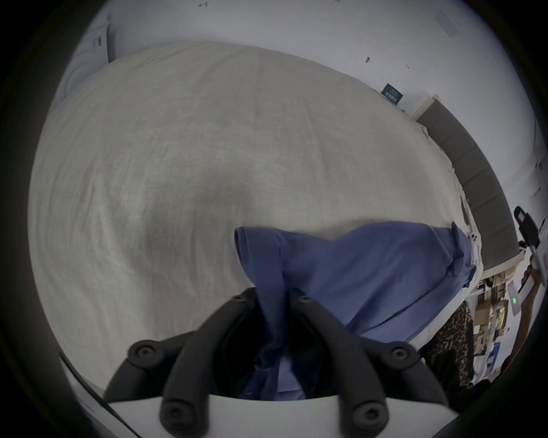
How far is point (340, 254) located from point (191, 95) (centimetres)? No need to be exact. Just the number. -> 28
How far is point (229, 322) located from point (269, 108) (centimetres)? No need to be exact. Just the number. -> 25
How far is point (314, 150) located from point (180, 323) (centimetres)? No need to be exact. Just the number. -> 22
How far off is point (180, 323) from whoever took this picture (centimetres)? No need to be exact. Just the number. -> 8
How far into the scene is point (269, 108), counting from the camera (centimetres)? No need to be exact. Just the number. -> 20
